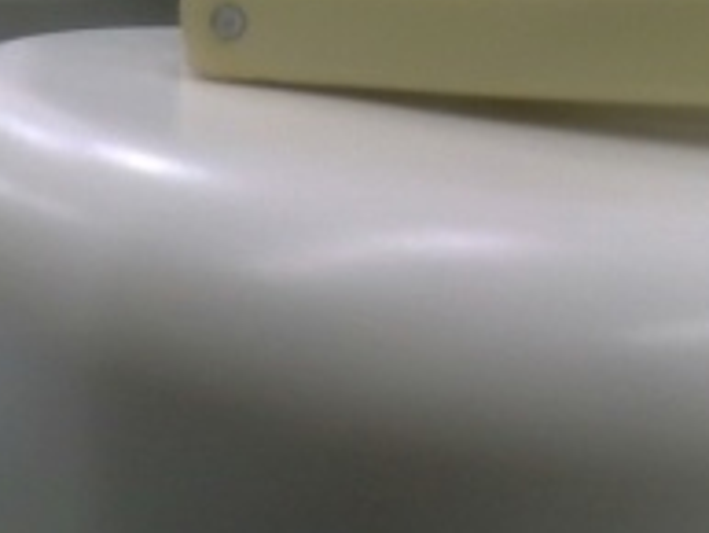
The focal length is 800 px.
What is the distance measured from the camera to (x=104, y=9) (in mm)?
1393

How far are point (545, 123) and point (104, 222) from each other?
0.113 ft

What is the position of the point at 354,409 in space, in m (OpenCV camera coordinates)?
(0.000, 0.008, 0.043)

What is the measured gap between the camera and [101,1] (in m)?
1.383

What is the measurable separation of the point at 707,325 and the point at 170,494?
3.2 cm

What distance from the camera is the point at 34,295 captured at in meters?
0.046

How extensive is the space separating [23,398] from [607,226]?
0.037m

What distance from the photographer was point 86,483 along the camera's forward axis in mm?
47

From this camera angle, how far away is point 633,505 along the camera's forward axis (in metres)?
0.045

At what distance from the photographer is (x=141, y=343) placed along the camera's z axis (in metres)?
0.044

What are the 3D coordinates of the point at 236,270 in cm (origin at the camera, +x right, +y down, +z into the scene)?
(-0.7, 0.0, 4.5)

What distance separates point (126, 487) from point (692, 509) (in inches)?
1.27

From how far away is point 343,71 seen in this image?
65 mm

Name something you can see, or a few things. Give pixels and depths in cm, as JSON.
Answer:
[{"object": "lid", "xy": [424, 387], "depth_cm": 4.3}, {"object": "yellow lever", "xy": [574, 16], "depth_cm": 6.0}]

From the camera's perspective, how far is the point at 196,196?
0.156 feet
